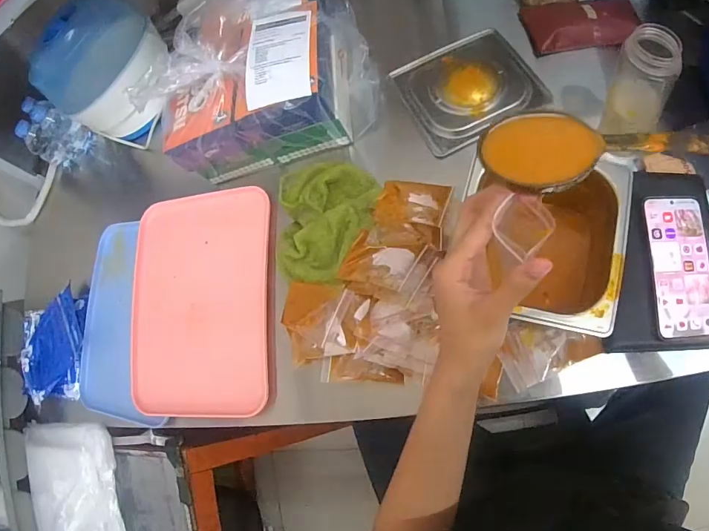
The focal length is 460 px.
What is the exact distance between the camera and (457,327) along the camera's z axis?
315mm

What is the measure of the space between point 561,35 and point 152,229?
2.106 feet

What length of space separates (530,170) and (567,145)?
0.023 m

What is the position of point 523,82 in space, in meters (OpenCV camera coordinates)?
(0.214, -0.252, 0.547)

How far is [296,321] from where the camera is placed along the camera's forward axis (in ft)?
1.766

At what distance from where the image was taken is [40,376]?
0.674 m

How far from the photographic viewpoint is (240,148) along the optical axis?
22.29 inches

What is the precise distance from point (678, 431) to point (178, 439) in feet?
2.414

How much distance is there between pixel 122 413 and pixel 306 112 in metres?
0.517

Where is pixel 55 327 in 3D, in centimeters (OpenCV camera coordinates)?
(-54.3, 9.1, 68.2)

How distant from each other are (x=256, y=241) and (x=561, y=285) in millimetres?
384

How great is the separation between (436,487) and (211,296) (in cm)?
38.6

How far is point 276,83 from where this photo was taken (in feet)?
1.638

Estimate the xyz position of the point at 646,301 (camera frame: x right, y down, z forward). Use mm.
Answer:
(309, 35, 414)

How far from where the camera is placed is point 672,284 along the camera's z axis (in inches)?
15.67

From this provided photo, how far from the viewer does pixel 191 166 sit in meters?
0.592

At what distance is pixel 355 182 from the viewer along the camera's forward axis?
580 mm

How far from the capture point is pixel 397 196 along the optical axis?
546 mm
